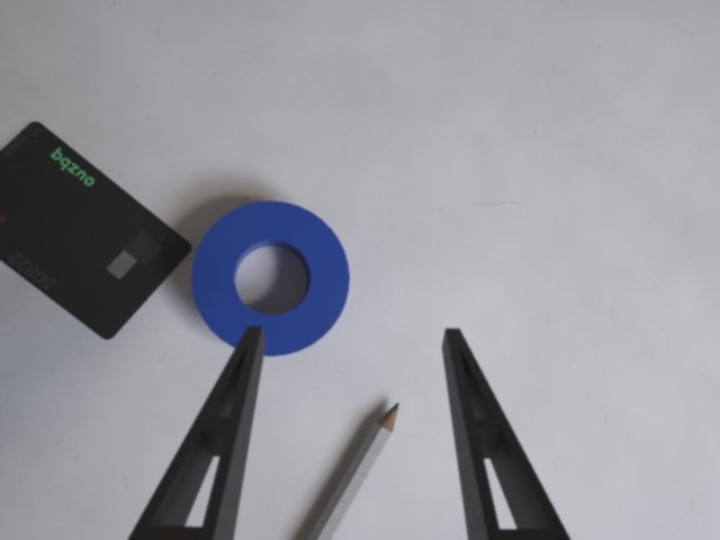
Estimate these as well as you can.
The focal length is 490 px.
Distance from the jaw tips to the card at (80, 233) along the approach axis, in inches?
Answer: ~3 in
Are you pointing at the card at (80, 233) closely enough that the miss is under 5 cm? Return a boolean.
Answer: False
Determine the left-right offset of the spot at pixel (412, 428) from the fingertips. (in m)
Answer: 0.03 m right
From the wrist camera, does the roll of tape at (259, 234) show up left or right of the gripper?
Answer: Left
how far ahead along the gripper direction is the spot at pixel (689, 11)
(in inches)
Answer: ~9 in
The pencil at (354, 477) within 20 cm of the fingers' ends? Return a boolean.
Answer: True
